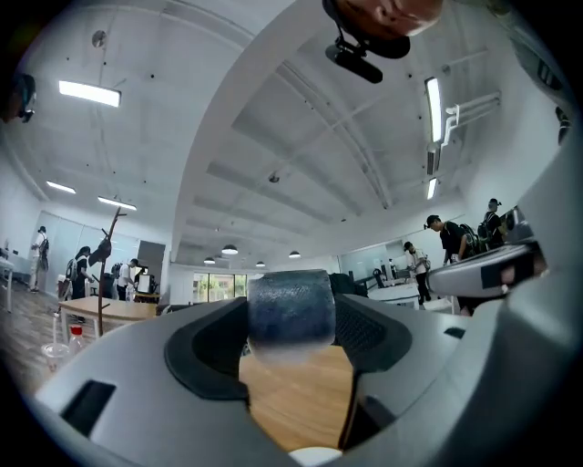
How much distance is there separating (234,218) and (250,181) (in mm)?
1996

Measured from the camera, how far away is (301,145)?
257.6 cm

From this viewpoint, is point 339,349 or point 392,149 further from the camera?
point 392,149

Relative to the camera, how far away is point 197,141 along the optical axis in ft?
2.833

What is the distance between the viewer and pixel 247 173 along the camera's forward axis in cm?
321.7

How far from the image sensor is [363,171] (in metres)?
3.005

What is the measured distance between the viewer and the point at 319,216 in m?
5.728

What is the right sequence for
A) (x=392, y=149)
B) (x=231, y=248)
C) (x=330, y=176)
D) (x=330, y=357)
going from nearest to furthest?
1. (x=330, y=357)
2. (x=392, y=149)
3. (x=330, y=176)
4. (x=231, y=248)

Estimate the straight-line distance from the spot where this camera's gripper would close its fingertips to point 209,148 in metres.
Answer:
1.311

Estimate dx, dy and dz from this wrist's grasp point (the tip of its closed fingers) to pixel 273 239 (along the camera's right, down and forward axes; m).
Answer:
(-0.892, 0.350, 7.202)

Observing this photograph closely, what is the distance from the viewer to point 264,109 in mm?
1827

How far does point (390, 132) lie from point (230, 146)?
10.553ft

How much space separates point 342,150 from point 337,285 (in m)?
2.737

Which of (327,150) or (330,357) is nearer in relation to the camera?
(330,357)

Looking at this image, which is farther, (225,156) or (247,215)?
(247,215)

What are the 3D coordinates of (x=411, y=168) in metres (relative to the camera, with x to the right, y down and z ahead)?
(3.289, -1.731, 2.845)

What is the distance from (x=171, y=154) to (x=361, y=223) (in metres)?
6.797

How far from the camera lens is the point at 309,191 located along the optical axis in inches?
161.63

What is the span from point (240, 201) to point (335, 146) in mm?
3168

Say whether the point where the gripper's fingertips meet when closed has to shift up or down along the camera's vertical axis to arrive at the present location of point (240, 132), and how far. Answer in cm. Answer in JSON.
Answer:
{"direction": "up", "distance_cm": 191.1}

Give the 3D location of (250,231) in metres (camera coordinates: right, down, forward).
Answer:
(-1.838, -0.030, 6.165)

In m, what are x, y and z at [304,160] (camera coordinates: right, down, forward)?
(0.331, -1.628, 2.956)

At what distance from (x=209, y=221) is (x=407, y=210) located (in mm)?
7693

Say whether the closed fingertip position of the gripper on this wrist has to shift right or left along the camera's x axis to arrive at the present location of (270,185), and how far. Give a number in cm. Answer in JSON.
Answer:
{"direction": "left", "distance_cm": 57.3}

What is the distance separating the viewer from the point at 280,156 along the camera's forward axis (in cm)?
273.1

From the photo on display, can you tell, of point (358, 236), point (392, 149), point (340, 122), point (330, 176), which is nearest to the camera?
point (340, 122)

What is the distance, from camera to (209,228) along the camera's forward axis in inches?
198.16
